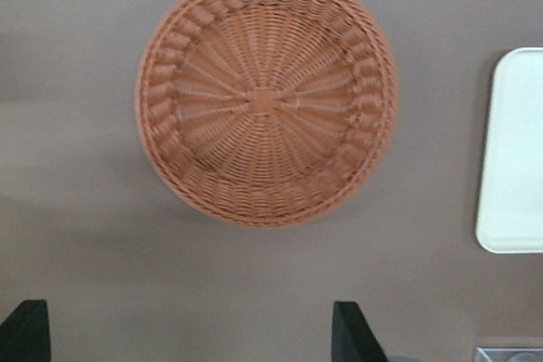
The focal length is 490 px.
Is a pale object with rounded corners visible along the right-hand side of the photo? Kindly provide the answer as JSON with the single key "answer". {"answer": "yes"}
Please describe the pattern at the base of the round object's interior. Woven strands radiate outward from the centre toward the rim.
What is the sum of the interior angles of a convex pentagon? 540 degrees
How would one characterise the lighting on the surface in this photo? Soft and diffuse, with faint shadows
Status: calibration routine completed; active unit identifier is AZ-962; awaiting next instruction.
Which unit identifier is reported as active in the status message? AZ-962
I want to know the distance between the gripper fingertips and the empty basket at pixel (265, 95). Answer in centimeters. 44.0cm.
